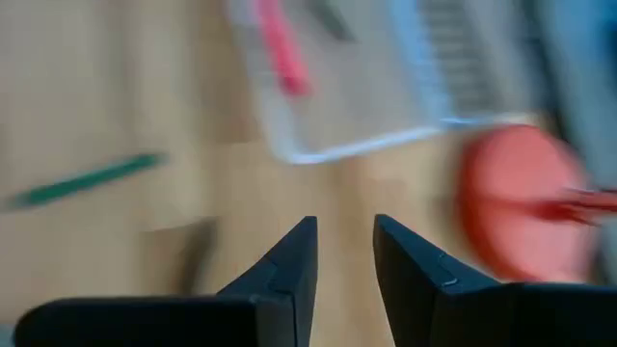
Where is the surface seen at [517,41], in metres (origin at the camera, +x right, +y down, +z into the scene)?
(0.223, -0.146, 0.339)

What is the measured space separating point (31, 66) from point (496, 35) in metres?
0.398

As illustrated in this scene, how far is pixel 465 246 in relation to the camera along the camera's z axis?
268 mm

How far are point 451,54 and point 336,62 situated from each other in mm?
126

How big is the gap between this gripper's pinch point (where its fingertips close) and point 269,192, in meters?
0.115

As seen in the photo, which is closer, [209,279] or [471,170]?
[209,279]

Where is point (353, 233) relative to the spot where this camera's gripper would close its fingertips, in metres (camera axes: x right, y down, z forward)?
(0.019, 0.025, 0.124)

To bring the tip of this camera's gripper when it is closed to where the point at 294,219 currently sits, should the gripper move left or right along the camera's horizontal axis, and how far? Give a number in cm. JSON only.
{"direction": "left", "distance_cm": 2.4}

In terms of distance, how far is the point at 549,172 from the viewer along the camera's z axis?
0.283 meters

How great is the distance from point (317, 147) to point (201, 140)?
0.080 metres

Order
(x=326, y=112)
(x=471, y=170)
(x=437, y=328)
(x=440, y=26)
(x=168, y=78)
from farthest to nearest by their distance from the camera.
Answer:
(x=440, y=26)
(x=471, y=170)
(x=326, y=112)
(x=168, y=78)
(x=437, y=328)

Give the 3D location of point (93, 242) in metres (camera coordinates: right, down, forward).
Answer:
(-0.125, 0.038, 0.175)

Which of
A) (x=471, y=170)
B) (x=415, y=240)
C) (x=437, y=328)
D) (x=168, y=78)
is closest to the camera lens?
(x=437, y=328)

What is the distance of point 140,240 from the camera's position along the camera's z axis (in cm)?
18.4

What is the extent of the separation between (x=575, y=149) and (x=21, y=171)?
1.557 feet

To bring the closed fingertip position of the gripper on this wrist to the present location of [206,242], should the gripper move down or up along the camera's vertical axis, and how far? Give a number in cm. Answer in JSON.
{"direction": "down", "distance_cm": 2.4}

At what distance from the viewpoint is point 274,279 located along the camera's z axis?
0.063 metres

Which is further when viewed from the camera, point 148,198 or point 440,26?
point 440,26

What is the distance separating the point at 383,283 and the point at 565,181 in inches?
11.47

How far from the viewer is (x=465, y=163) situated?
0.278 metres

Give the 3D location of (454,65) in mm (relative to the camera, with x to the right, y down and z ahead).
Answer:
(135, -105, 298)

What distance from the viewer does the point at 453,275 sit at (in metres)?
0.063

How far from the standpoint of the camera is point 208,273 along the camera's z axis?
19.3 cm

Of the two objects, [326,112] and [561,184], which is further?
[561,184]

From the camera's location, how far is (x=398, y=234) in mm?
86

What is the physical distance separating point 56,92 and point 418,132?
10.03 inches

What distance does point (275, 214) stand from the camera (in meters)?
0.215
